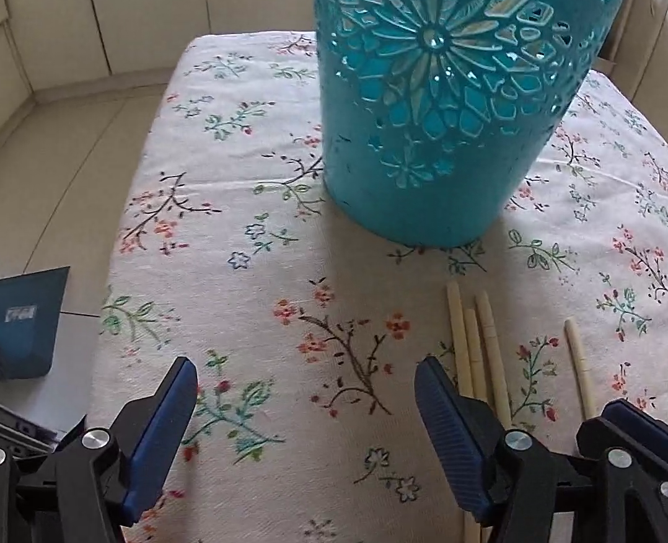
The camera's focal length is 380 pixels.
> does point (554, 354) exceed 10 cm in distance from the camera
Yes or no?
yes
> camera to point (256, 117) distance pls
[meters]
about 0.22 m
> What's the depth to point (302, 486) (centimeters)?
about 11 cm
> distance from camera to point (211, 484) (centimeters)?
about 11 cm
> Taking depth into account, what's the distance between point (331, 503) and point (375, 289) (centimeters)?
about 9 cm
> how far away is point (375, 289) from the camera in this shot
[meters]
about 0.16 m
